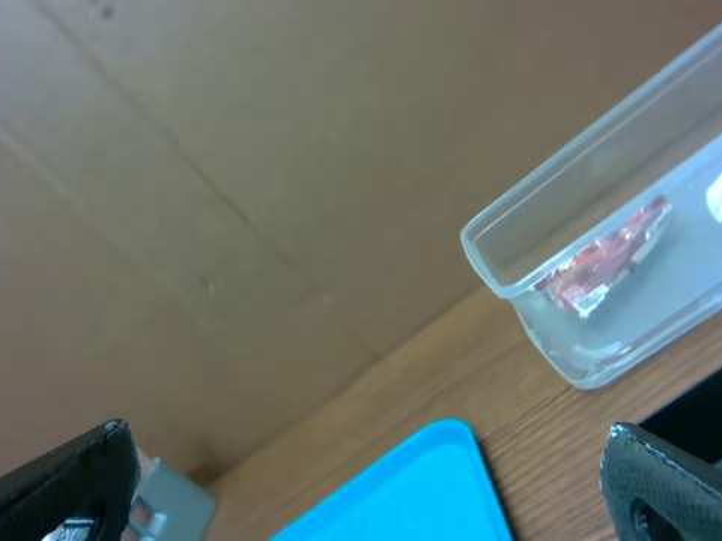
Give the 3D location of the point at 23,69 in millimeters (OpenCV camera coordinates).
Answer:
(-381, -227, 549)

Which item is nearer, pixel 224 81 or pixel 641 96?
pixel 641 96

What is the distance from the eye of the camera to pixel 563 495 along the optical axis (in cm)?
30.9

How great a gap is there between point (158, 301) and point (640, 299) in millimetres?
556

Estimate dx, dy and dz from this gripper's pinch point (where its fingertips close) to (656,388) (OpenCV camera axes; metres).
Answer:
(0.196, 0.044, 0.225)

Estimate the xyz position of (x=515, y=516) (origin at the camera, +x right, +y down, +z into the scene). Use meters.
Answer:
(0.103, 0.164, 0.323)

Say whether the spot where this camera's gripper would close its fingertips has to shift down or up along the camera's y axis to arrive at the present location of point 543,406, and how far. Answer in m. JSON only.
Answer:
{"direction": "down", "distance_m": 0.073}

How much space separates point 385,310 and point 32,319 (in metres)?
0.478

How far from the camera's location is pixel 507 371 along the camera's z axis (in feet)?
1.474

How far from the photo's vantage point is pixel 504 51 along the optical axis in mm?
538

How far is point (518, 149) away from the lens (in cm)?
57.3

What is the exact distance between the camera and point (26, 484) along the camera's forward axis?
6.8 centimetres

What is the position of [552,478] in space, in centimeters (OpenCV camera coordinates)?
(12.8, 13.9, 32.4)

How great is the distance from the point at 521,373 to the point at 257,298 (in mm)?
354

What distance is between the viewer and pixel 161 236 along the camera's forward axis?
0.616m

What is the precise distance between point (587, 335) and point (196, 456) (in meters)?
0.600

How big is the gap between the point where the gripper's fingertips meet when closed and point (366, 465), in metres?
0.431

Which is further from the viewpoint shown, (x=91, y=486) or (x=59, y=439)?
(x=59, y=439)

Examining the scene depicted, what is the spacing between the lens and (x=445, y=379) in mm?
514

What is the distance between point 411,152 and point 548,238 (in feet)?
0.614

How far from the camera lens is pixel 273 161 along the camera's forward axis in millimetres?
583

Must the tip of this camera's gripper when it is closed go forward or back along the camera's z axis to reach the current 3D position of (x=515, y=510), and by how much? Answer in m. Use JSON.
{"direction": "forward", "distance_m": 0.232}

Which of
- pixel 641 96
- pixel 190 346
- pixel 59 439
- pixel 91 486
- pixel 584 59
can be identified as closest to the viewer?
pixel 91 486

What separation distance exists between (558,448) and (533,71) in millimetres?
409

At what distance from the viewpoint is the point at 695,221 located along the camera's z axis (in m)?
0.399

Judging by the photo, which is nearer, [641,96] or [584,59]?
[641,96]

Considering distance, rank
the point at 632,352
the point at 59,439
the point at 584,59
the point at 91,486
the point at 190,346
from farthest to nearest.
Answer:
the point at 59,439 > the point at 190,346 > the point at 584,59 > the point at 632,352 > the point at 91,486
